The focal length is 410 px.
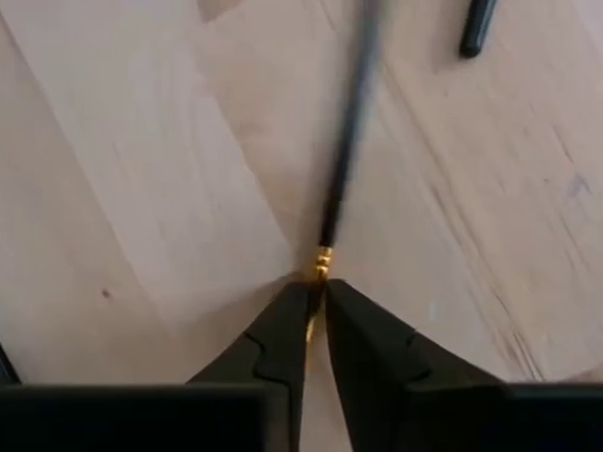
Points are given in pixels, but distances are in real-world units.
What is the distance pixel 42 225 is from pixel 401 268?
66 millimetres

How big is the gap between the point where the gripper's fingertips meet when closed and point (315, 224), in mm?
42

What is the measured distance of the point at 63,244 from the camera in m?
0.073

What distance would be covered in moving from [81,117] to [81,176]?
1.0 centimetres

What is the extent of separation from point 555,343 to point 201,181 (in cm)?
6.9

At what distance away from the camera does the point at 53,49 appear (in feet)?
0.219

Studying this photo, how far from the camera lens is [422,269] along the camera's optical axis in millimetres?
72

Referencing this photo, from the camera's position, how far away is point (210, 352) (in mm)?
76

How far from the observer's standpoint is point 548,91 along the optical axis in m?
0.067

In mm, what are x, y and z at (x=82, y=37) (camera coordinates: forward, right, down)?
(66, -37, -32)

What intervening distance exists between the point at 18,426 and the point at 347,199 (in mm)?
54

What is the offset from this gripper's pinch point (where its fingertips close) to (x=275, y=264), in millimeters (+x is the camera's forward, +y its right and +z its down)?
(-37, -10, -12)

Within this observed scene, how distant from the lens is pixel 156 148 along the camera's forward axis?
2.77 inches

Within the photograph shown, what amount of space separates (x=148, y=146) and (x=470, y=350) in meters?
0.068

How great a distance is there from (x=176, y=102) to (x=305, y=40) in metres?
0.024

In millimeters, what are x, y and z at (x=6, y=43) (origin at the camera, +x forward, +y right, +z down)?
(67, -51, -32)

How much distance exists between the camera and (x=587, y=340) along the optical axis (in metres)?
0.073

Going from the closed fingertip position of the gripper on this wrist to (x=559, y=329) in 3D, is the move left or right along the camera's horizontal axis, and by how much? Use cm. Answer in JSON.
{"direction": "right", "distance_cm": 4.0}

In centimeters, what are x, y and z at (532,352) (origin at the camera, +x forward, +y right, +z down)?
(7.4, 4.1, 2.2)

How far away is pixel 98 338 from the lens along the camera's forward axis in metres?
0.076

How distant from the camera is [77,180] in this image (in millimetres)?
71
